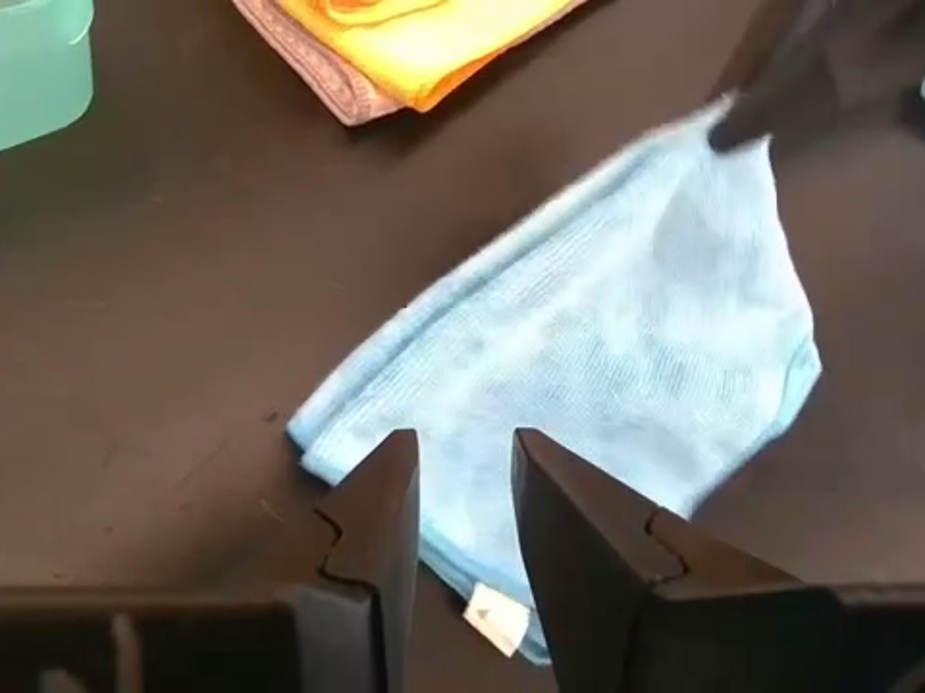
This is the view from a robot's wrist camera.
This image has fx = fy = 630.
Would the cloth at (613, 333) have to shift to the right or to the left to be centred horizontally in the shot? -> Left
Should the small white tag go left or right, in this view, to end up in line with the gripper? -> Left
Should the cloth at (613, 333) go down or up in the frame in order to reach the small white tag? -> Down
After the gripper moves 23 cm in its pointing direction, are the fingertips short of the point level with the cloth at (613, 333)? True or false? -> False
